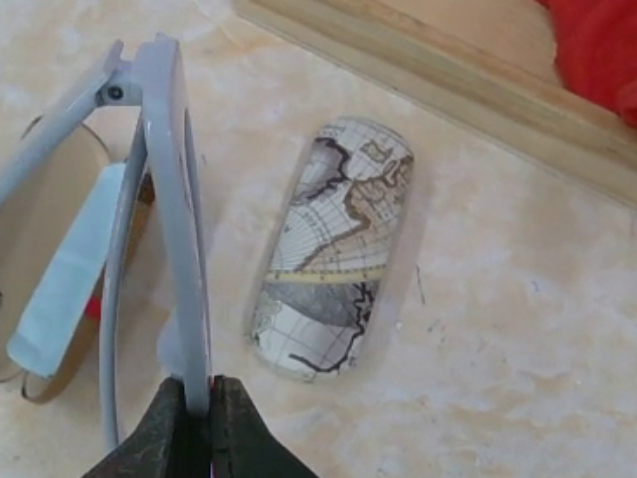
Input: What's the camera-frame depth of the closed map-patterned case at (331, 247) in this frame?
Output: About 14.3in.
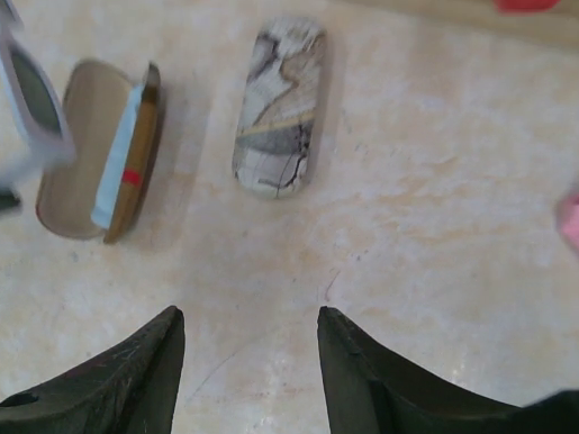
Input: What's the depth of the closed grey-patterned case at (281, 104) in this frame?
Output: About 13.6in.
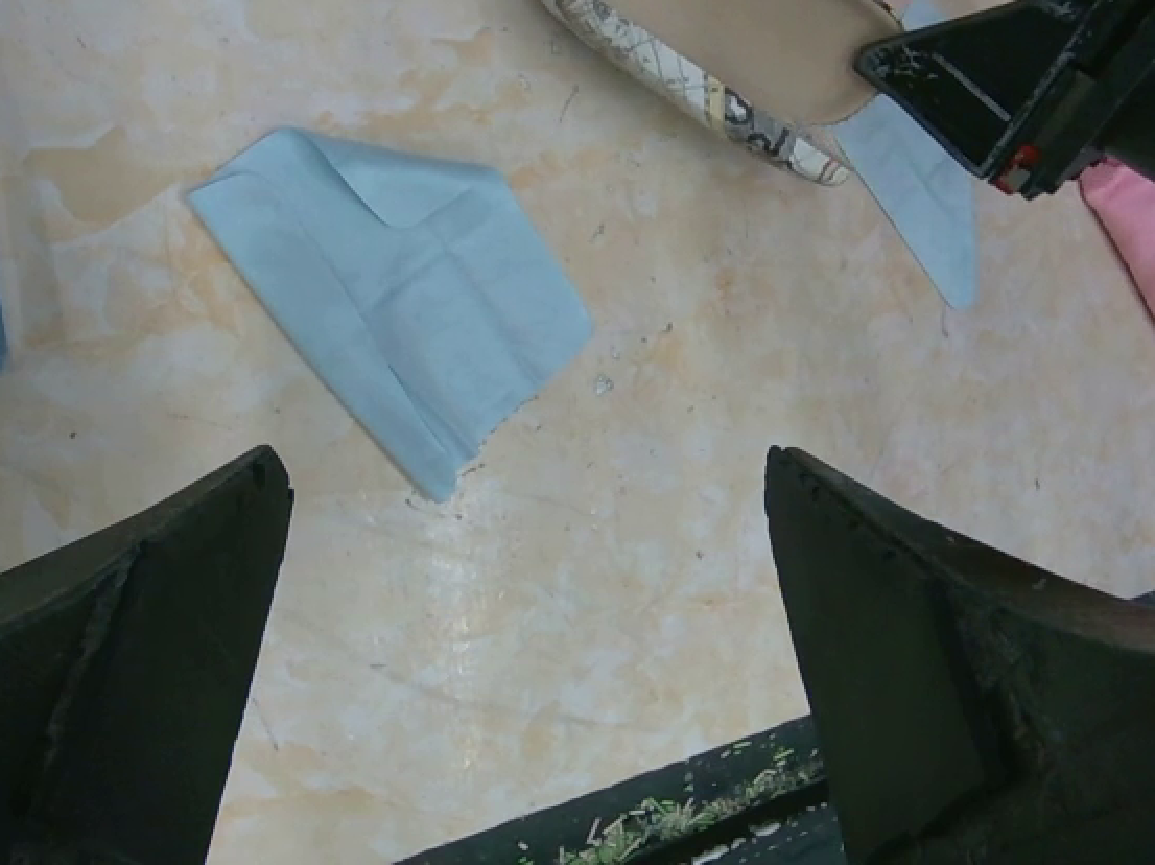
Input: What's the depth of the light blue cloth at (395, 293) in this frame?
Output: About 11.9in.
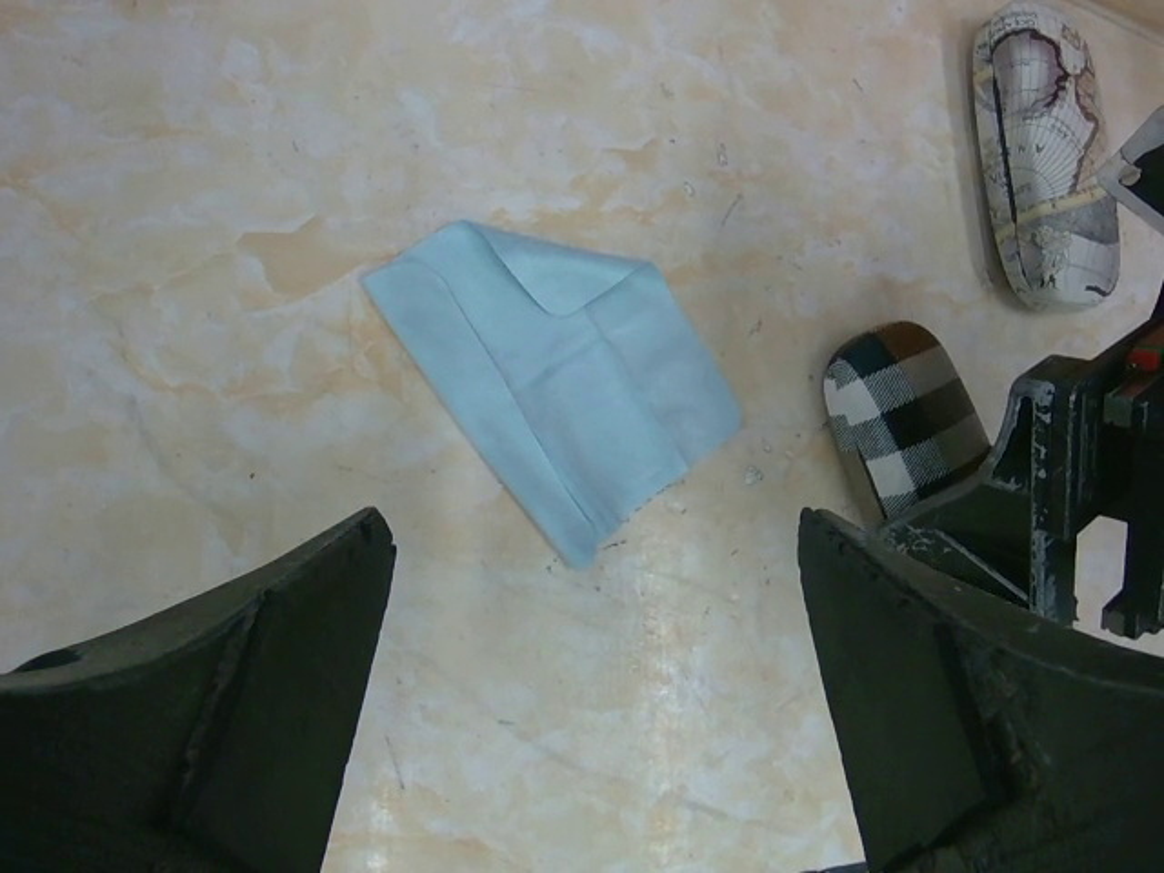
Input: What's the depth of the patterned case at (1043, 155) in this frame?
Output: About 13.0in.
